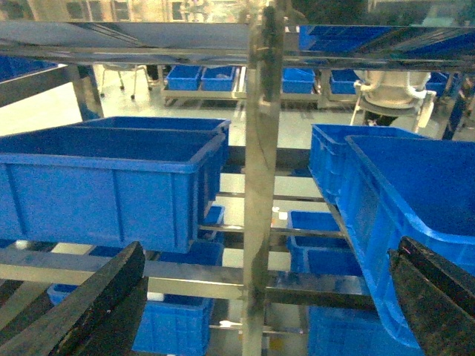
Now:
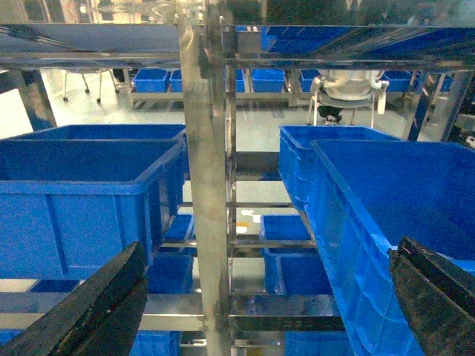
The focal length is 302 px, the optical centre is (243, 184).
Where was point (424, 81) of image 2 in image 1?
[461, 84]
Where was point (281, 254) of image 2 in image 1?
[308, 247]
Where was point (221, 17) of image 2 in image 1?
[285, 17]
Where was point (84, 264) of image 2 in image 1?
[138, 233]
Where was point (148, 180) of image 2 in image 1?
[199, 162]
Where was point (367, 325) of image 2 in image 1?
[395, 299]
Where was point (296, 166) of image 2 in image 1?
[329, 161]
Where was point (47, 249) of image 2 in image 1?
[108, 219]
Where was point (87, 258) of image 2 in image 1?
[141, 229]
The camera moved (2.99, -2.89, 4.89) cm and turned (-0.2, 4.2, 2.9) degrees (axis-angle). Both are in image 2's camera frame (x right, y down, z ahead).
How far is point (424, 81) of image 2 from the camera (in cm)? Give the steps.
Match in image 1: (461, 84)
Lens distortion: small
With the camera's turn undone = (461, 84) rotated by (0.2, -4.2, -2.9) degrees = (424, 78)
Parallax in y = 78 − 81 = -3 px, too small to triangulate
Depth by eye ≈ 95.4 cm
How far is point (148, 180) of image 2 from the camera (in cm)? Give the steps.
Match in image 1: (199, 162)
Lens distortion: small
With the camera's turn undone = (199, 162) rotated by (0.2, -4.2, -2.9) degrees = (175, 163)
Parallax in x = 175 − 148 = 27 px
Pixels from centre = 175 − 243 = -68 px
Depth = (focal length × move right − pixels from centre × move ahead) / parallax = (302 × 2.99 − (-68) × 4.89) / 27 = (902.98 − (-332.52)) / 27 = 1235.5 / 27 = 45.8 cm
